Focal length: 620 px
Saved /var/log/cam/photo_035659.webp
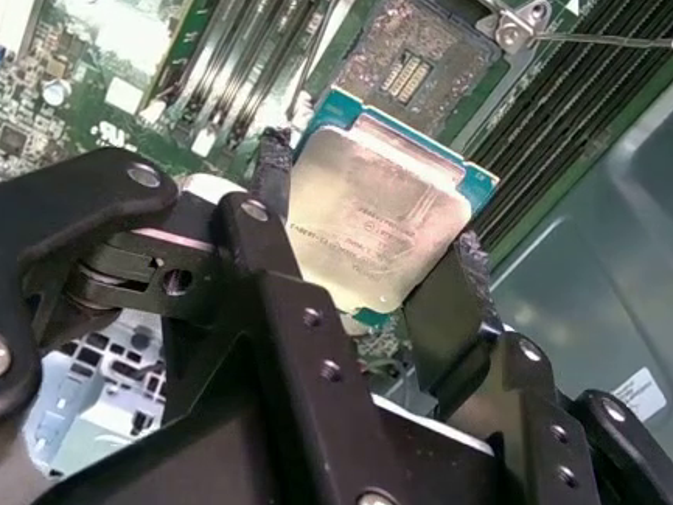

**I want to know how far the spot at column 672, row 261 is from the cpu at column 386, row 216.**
4.8 inches

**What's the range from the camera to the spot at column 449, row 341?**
5.4 inches

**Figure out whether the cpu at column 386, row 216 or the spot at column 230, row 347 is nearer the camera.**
The spot at column 230, row 347

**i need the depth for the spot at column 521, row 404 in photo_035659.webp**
3.8 inches

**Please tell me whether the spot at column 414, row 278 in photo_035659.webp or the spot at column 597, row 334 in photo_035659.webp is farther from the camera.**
The spot at column 597, row 334 in photo_035659.webp

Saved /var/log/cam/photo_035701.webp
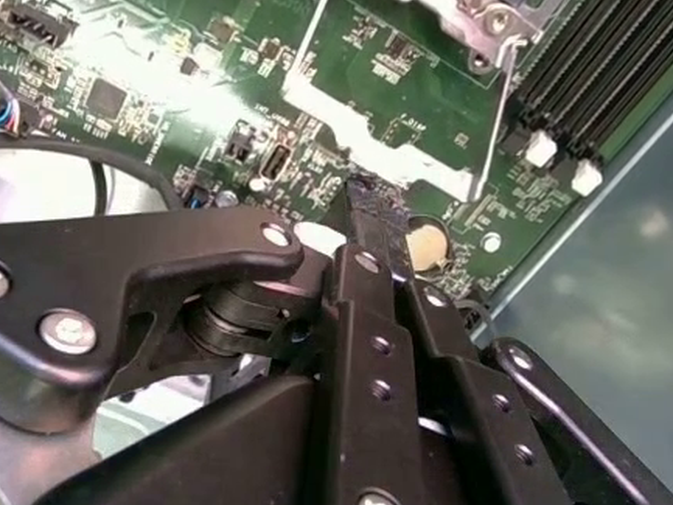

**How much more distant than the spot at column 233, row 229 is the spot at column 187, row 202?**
4.4 inches

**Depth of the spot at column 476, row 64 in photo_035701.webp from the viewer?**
8.0 inches

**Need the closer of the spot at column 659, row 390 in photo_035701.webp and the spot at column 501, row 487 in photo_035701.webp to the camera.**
The spot at column 501, row 487 in photo_035701.webp

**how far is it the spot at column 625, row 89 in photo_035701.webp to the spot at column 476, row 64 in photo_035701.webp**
2.0 inches

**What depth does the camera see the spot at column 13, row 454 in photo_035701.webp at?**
2.5 inches

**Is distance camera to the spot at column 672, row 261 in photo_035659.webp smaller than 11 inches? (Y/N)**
Y

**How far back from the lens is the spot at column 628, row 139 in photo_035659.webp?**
10.3 inches

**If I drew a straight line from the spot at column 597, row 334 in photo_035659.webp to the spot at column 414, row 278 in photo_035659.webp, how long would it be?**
4.1 inches

